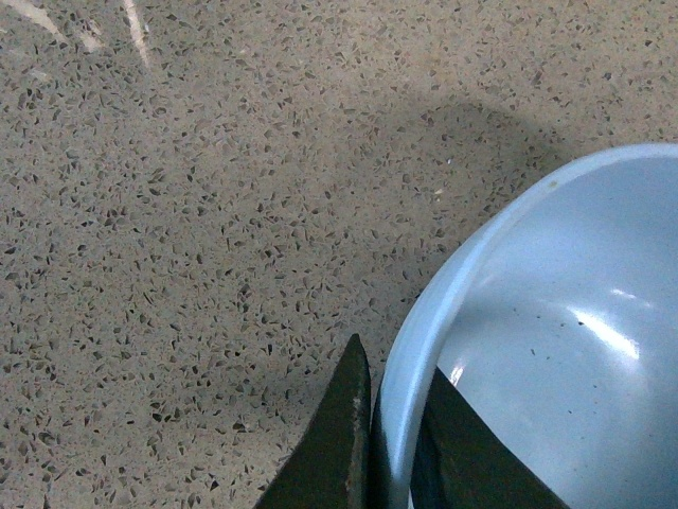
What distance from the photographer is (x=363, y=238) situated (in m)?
0.135

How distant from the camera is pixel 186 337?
0.123 metres

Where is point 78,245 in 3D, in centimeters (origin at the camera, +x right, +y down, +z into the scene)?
(-7.6, -0.4, 12.3)

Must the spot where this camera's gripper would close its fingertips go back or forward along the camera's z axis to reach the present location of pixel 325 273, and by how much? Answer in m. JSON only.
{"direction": "forward", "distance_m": 0.030}

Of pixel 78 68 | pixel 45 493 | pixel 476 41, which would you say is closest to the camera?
pixel 45 493

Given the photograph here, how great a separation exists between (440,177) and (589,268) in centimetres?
5.3

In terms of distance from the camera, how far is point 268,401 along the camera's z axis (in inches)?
4.85

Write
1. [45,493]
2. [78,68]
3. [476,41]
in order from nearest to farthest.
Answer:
[45,493] < [78,68] < [476,41]

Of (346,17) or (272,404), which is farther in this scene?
(346,17)

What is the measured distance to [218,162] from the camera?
13.3 centimetres

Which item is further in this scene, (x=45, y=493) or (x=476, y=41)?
(x=476, y=41)

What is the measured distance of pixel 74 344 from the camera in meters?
0.118

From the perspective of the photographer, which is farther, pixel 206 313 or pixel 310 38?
pixel 310 38

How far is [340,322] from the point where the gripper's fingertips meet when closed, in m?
0.029

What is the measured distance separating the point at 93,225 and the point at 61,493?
0.074 metres

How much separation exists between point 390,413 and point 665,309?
0.102 meters

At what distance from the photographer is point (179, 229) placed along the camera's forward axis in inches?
5.03

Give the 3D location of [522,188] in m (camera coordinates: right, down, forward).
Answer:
(0.064, -0.025, 0.147)

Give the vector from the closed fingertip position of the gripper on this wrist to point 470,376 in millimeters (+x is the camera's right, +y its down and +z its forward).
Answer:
(30, 13, 22)

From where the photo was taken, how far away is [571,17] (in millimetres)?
162

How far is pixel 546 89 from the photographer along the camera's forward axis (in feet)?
0.506

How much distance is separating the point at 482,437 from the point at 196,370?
8.4 cm

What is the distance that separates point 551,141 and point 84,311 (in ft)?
0.534

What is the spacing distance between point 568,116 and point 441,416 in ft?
0.436

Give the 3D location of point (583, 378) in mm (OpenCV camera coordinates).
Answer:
(75, 36, 129)

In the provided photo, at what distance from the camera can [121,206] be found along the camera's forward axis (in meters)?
0.127

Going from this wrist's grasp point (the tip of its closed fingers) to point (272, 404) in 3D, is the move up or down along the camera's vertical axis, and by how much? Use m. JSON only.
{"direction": "down", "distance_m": 0.021}
